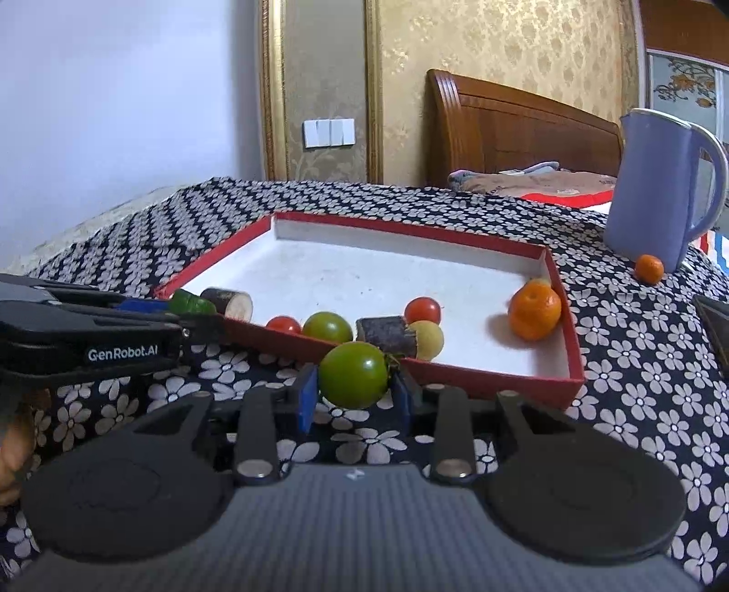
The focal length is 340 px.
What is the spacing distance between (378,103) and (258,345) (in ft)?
3.516

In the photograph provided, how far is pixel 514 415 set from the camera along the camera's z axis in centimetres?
7.3

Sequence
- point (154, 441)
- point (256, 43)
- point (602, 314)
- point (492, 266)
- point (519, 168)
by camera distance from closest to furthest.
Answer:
point (154, 441), point (602, 314), point (492, 266), point (256, 43), point (519, 168)

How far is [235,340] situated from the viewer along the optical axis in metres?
0.238

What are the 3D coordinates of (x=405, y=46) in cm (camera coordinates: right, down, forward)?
(18.9, -91.3, 103.2)

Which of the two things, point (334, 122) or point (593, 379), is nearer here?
point (593, 379)

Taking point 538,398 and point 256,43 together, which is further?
point 256,43

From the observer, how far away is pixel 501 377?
0.562 feet

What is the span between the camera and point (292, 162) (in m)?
1.032

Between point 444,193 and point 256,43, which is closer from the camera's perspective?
point 444,193

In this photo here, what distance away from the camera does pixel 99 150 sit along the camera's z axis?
0.765 meters

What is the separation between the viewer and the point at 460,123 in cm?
114.7

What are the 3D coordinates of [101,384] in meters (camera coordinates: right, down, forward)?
(-0.188, 0.071, 0.193)

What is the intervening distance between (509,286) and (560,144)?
163.2 cm

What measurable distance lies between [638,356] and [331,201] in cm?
51.0

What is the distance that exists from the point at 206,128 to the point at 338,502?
115.6cm

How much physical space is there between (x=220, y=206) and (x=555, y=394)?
60.4 centimetres

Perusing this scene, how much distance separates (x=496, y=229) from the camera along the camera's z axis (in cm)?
46.0

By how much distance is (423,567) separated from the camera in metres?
0.034

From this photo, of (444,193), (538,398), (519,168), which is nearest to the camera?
(538,398)

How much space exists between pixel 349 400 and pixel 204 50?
1.163 m

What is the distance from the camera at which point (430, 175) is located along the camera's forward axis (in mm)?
1277

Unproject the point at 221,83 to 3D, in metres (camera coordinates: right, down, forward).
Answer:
(-0.433, -0.668, 0.893)
